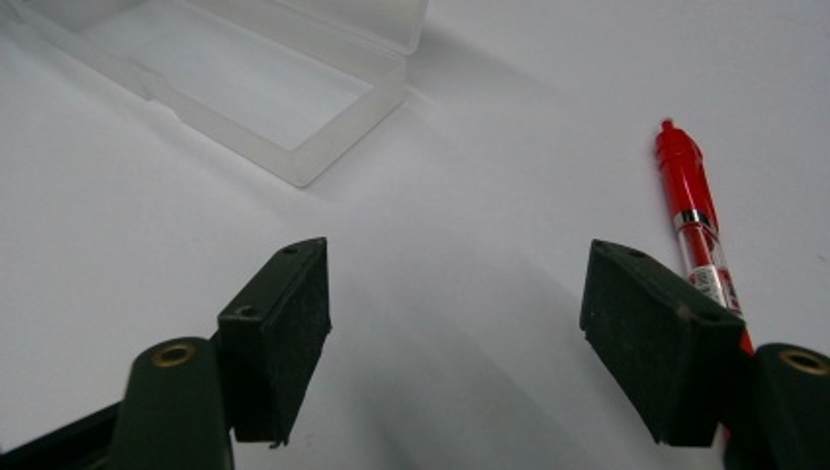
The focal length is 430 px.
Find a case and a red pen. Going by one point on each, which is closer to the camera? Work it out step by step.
Case: at (275, 73), depth ≈ 20.3 cm
Red pen: at (684, 183), depth ≈ 15.6 cm
Depths: 15.6 < 20.3
Closer: red pen
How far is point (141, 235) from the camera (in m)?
0.15
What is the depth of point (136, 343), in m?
0.13
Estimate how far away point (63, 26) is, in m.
0.22
